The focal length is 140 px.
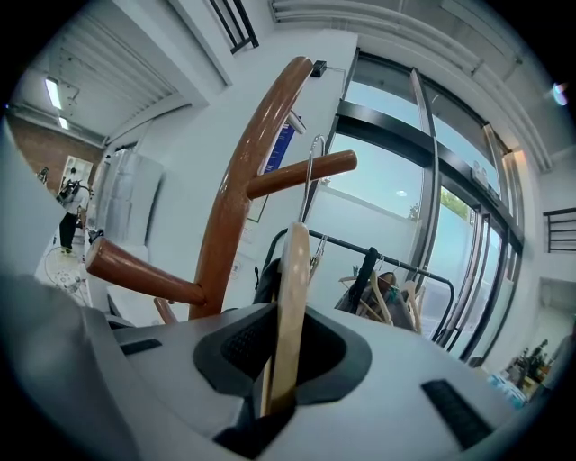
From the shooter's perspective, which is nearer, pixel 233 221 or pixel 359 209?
pixel 233 221

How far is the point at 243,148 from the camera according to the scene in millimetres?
105

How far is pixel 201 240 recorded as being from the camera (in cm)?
74.5

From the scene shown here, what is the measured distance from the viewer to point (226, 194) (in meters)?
0.10

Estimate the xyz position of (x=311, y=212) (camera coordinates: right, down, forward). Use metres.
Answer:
(0.170, -0.157, 0.960)

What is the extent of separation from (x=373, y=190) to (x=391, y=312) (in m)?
0.87

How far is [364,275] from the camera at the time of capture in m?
0.52

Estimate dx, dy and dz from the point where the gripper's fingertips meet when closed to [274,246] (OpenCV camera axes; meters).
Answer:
(-0.056, 0.006, 0.535)

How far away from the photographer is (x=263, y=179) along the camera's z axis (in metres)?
0.10

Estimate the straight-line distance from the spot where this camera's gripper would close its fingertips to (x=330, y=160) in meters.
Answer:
0.12

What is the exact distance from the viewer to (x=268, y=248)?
656 mm

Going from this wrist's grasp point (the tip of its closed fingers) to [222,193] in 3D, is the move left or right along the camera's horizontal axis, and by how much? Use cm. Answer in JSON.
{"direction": "left", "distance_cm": 4.8}

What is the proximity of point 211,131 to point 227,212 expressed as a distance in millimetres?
1115

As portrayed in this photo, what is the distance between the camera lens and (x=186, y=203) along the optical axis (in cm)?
77.3

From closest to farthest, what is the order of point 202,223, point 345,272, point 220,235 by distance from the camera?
1. point 220,235
2. point 202,223
3. point 345,272

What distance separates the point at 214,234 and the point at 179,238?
37.74 inches

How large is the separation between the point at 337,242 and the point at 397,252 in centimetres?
66.5

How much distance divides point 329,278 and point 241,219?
86.6cm

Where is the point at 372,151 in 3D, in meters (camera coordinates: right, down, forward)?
(0.706, -0.692, 0.936)

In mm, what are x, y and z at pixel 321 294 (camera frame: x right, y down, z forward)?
(228, 414, 864)

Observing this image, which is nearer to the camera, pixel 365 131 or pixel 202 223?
pixel 202 223

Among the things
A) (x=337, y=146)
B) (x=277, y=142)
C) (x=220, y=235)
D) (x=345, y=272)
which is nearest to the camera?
(x=220, y=235)

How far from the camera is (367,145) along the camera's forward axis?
94.3 centimetres

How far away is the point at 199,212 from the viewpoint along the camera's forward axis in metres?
0.75

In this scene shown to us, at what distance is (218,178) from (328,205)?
748mm

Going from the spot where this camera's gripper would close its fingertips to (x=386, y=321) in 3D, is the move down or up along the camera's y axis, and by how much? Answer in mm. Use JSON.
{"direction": "down", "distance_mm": 252}

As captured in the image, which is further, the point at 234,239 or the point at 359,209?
the point at 359,209
